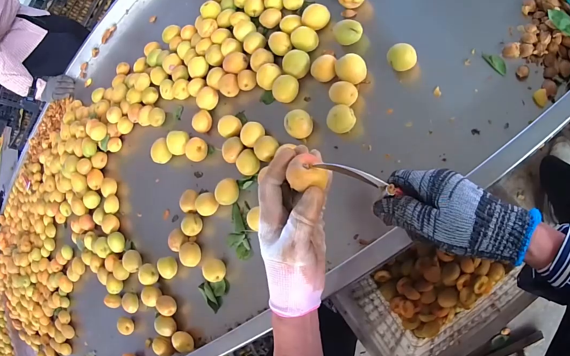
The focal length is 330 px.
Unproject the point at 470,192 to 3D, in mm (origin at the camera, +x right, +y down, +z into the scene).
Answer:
(146, 10, 232)

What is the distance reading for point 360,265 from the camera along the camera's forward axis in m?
0.394

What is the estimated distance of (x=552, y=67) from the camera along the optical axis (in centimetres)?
32.8

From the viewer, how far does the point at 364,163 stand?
44.3cm

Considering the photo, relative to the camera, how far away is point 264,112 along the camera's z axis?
545mm

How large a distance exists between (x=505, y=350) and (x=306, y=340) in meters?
0.616

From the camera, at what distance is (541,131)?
0.296 metres

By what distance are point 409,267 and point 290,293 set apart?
0.512 meters

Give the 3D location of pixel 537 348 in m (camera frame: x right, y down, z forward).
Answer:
(0.584, 0.400, 0.527)

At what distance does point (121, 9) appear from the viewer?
873mm

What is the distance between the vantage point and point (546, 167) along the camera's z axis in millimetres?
483

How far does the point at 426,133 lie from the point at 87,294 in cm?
89.8

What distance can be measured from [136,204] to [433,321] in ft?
2.406

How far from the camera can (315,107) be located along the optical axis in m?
0.508

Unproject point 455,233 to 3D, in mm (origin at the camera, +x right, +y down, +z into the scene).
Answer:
(130, 42, 226)

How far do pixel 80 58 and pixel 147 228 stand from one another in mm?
726

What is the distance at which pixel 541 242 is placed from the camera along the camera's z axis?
19.7 cm
